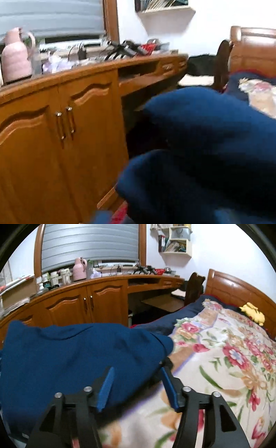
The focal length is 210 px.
> which is deeper the folded dark blue garment at (255, 177) or pixel (253, 82)
pixel (253, 82)
> Depth-wise, pixel (107, 30) or pixel (224, 170): which comes first?
pixel (224, 170)
> Can you tell me whether pixel (243, 34) or pixel (87, 44) is closer to the camera?
pixel (87, 44)
> In this photo, does pixel (66, 158) lie less than 400 millimeters from the point the shot was taken from?
No
> Estimate the camera's range to pixel (63, 71). Report lengths in millimeters.
816
